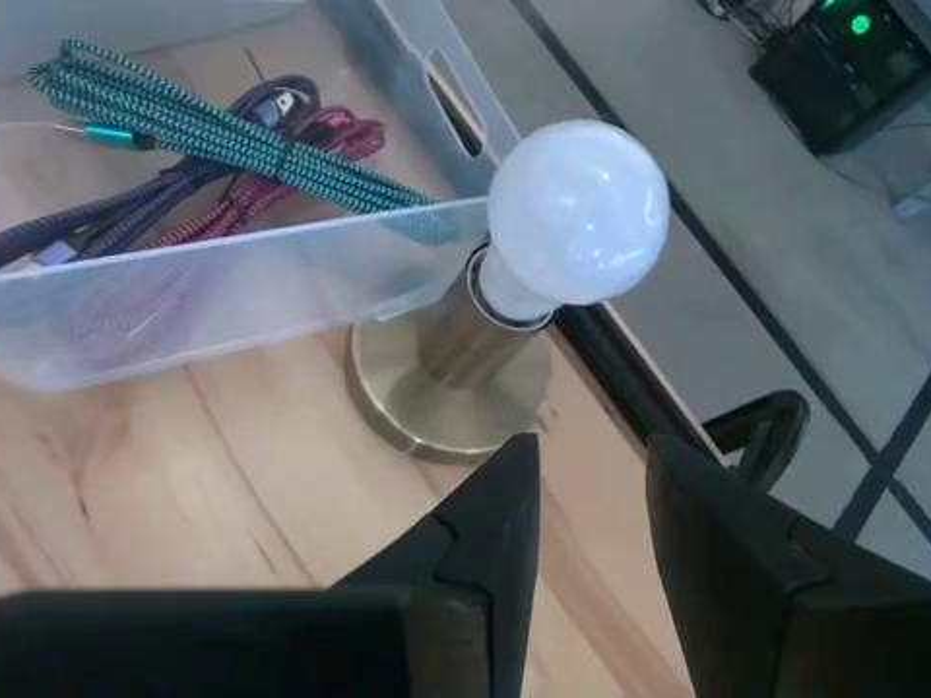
In reality, the light bulb at [578, 212] is 5.6 cm wide.
In camera coordinates, the light bulb at [578, 212] has a depth of 18.8 cm.
The white bin at [243, 291] and the white bulb lamp at [449, 365] differ in depth, and the closer of them is the white bin.
